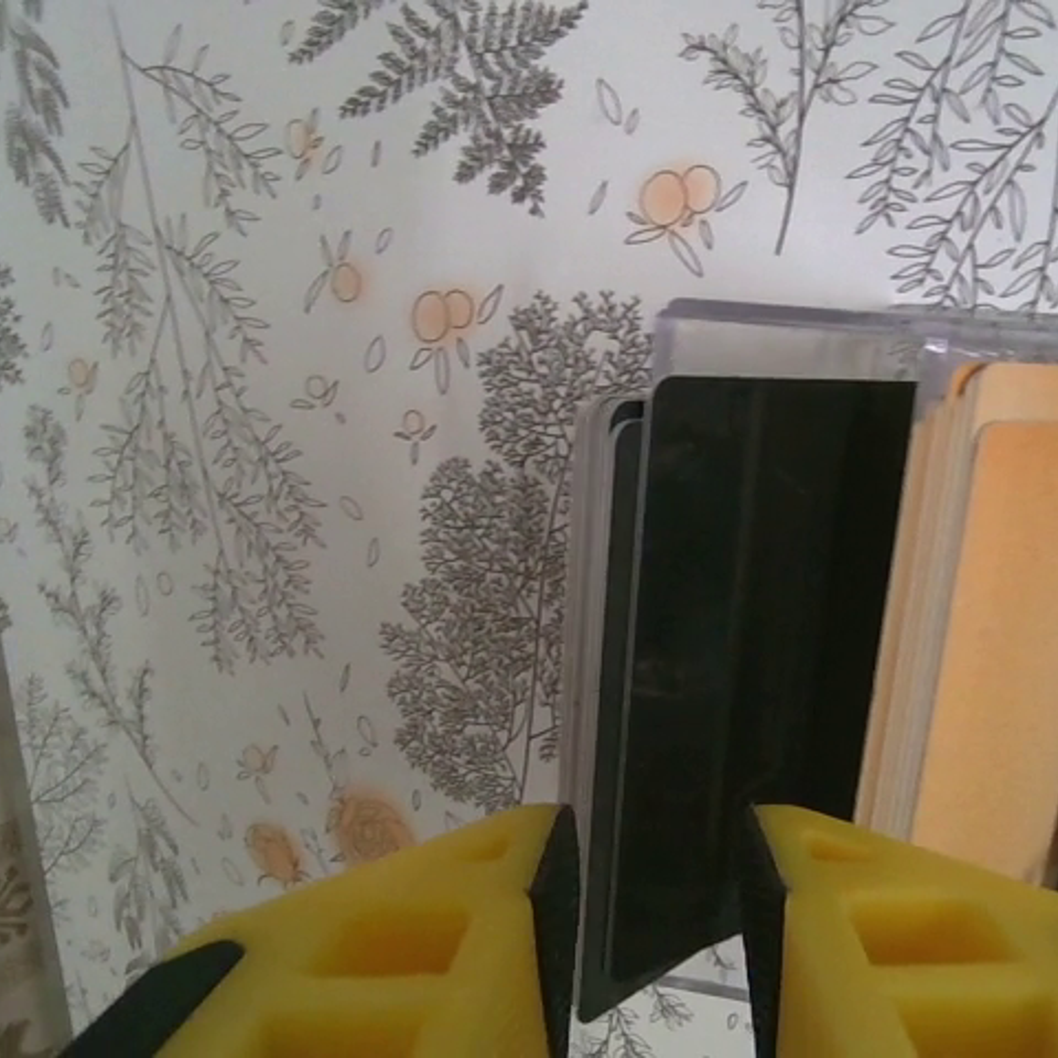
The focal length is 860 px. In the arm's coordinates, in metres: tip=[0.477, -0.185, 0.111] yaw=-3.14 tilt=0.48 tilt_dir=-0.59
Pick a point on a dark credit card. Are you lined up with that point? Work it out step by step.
Dark credit card: pixel (779, 640)
Spot straight below the gripper: (723, 759)
Gap right in the picture ≈ 0.005 m
Gap up in the picture ≈ 0.015 m
Picture right, in the arm's axes = (cos(yaw), sin(yaw)) = (cos(-3.14), sin(-3.14)) = (-1.000, -0.002)
Picture up, in the arm's axes = (-sin(yaw), cos(yaw)) = (0.002, -1.000)
Move = gap right × picture right + gap up × picture up = 0.005 × (-1.000, -0.002) + 0.015 × (0.002, -1.000) = (-0.005, -0.015) m
Target = tip + move = (0.477, -0.185) + (-0.005, -0.015) = (0.472, -0.200) m
Distance to move = √((-0.005)² + (-0.015)²) = 0.016 m
Lined up (within 0.02 m)? 0.016 < 0.02, so yes
